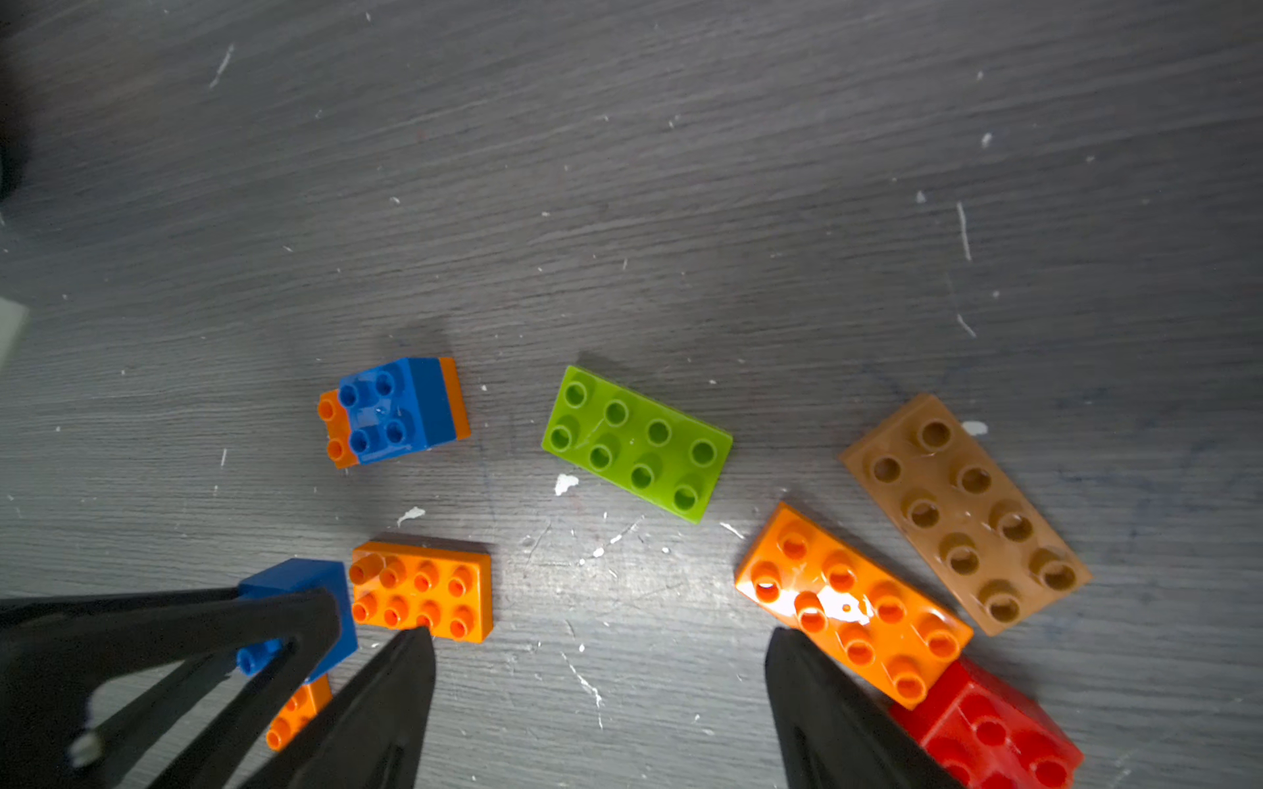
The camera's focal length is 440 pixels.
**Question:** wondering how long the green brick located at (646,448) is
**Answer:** 6.2 cm.

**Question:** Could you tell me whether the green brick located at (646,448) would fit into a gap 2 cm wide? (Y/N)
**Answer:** N.

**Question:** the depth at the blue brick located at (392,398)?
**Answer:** 15.5 cm.

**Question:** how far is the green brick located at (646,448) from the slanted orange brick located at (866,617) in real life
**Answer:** 8.5 cm.

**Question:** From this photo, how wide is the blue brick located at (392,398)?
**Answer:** 3.6 cm.

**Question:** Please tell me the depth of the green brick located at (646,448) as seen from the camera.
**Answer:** 15.5 cm.

